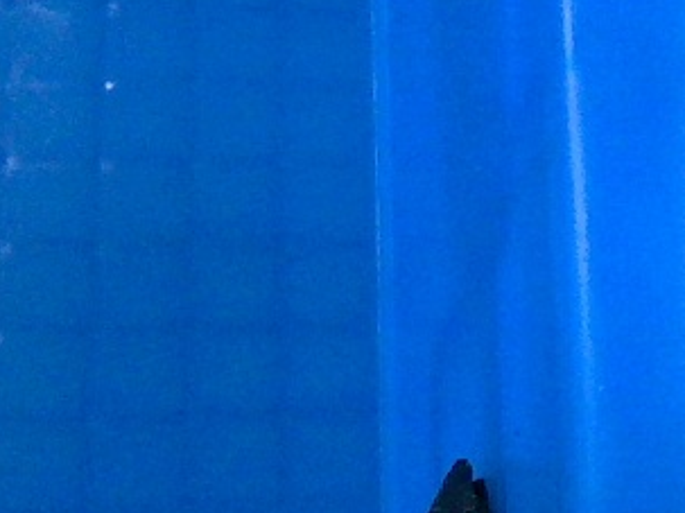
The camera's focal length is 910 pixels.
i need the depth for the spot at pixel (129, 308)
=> approximately 22.5 cm
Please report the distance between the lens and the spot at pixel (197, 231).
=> approximately 22.9 cm
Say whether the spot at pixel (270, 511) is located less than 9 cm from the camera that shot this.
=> no
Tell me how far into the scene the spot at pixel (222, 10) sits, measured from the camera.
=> approximately 24.2 cm
